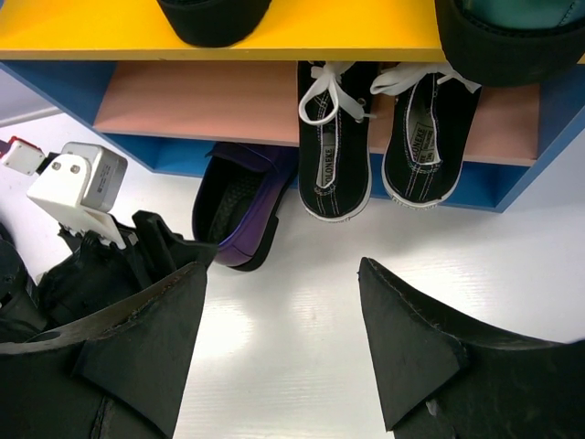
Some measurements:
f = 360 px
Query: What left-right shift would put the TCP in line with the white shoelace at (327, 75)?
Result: right by 0.031 metres
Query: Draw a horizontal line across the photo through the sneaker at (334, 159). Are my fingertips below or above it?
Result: below
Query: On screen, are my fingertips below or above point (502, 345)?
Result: above
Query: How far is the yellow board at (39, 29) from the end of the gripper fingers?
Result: approximately 0.327 metres
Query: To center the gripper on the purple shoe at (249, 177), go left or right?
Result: left
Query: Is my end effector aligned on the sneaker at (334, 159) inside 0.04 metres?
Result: no
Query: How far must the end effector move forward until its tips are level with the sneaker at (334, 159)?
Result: approximately 0.146 metres
